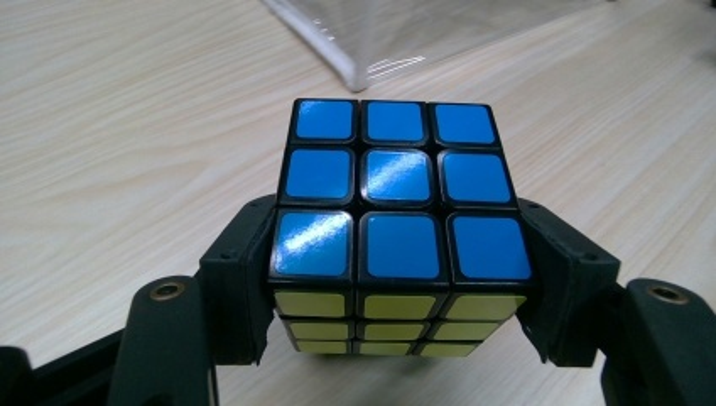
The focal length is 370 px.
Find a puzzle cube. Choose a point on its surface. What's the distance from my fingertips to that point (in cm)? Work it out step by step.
Where the fingertips would meet: pixel (391, 224), depth ≈ 11.2 cm
Puzzle cube: pixel (401, 278), depth ≈ 6.7 cm
Ahead = object depth − fingertip depth = 6.7 − 11.2 = -4.5 cm
Right of the fingertips ≈ -0.3 cm
Down from the fingertips ≈ 0.7 cm
Total distance = √(ahead² + right² + down²) = √((-4.5)² + (-0.3)² + 0.7²) = 4.6 cm
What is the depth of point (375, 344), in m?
0.10
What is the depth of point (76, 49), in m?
0.22
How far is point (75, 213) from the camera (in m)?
0.15
